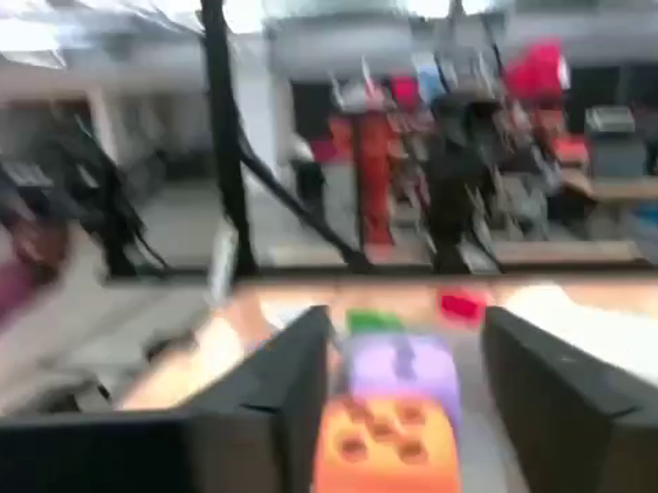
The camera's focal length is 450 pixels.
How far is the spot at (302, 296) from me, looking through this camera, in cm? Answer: That's 70.6 centimeters.
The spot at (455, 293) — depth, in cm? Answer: That's 59.0 centimeters.
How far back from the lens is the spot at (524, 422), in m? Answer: I'd say 0.080 meters.
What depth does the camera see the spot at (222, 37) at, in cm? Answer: Maybe 68.9 centimeters.
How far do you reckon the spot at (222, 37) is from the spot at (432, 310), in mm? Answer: Best guess: 516 millimeters.
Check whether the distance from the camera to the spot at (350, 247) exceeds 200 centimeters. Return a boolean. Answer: False
